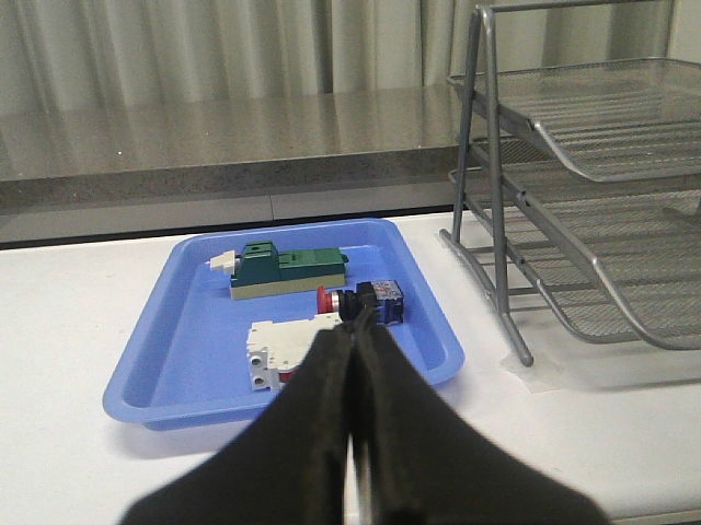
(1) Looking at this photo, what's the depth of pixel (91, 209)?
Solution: Estimated at 71.4 cm.
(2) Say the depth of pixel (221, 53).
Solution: I'd estimate 120.0 cm.
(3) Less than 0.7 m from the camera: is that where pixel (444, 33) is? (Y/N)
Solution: N
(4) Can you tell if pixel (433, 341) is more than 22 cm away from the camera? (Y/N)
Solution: Y
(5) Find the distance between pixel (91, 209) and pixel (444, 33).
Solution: They're about 83.7 cm apart.
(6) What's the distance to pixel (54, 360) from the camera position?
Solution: It's 48.1 cm away.
